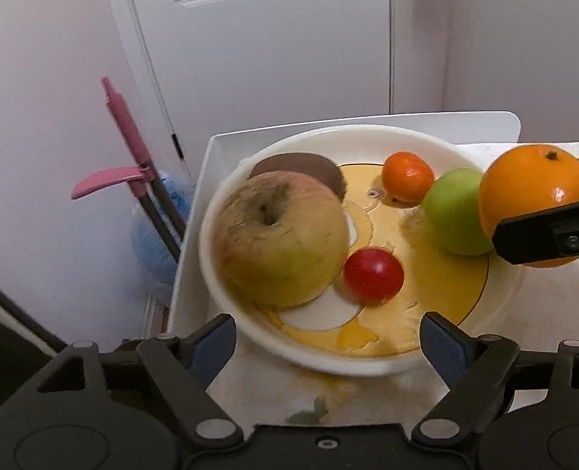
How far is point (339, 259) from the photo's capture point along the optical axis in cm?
19.3

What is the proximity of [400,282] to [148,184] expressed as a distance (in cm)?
36.7

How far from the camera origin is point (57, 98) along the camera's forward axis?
0.703 meters

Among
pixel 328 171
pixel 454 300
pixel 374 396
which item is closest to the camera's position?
pixel 374 396

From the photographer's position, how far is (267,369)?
19.8cm

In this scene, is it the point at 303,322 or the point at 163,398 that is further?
the point at 303,322

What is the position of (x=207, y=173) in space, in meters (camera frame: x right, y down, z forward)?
(-0.060, -0.044, 0.272)

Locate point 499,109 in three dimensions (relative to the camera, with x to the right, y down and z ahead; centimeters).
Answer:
(52.3, -31.9, 81.3)

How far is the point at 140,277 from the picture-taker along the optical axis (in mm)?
1063

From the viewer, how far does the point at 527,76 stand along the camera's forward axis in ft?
2.106

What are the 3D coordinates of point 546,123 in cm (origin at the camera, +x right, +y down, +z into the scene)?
(51.4, -22.9, 61.5)

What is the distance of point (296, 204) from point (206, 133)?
47.09 inches

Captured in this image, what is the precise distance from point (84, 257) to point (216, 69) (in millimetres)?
699

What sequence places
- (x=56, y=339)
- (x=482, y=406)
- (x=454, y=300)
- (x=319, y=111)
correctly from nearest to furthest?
(x=482, y=406)
(x=454, y=300)
(x=56, y=339)
(x=319, y=111)

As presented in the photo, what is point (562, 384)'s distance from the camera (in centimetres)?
6.2

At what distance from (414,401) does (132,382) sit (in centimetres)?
14.7

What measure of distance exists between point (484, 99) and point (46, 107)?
1.080 metres

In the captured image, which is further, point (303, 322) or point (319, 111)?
point (319, 111)

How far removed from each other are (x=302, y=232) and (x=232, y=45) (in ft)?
3.488

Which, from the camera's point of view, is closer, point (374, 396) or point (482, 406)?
point (482, 406)

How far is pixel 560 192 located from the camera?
4.68 inches

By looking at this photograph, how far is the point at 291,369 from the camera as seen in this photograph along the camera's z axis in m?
0.198

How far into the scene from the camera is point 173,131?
4.172ft
